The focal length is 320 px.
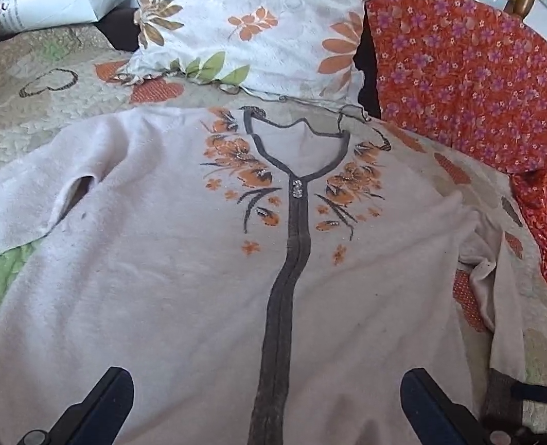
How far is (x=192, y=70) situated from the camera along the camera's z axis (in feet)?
1.58

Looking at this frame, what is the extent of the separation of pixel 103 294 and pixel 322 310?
0.17 meters

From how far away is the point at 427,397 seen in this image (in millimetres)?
77

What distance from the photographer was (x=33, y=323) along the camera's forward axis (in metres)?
0.16

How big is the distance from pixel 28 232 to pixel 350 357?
11.51 inches

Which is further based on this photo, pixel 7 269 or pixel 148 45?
pixel 148 45

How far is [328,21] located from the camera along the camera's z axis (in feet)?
1.51

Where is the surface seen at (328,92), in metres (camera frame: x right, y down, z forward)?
(0.098, -0.237, 0.536)

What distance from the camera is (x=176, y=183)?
0.32m

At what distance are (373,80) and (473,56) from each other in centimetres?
23.5

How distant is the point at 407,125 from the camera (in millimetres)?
655

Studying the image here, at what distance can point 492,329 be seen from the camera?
0.29m

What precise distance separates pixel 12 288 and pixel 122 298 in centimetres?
9.0

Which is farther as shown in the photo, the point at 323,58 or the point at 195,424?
the point at 323,58

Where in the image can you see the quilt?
[15,102]

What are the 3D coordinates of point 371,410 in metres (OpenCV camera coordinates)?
(0.071, 0.129, 0.187)

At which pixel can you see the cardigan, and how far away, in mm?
(179, 293), 223 mm

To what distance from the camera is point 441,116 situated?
0.62 metres

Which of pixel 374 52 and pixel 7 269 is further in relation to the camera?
pixel 374 52
